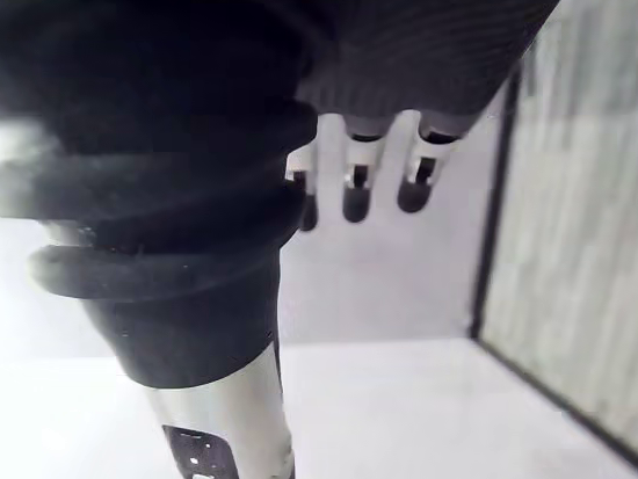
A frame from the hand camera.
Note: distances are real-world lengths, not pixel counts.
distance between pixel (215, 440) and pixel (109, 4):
0.081 meters
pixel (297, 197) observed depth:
0.065 meters
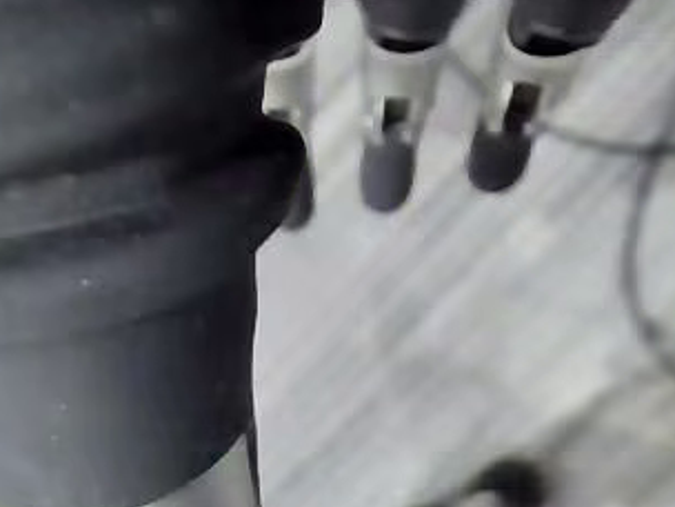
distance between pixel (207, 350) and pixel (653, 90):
0.576 meters
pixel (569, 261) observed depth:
0.550 meters
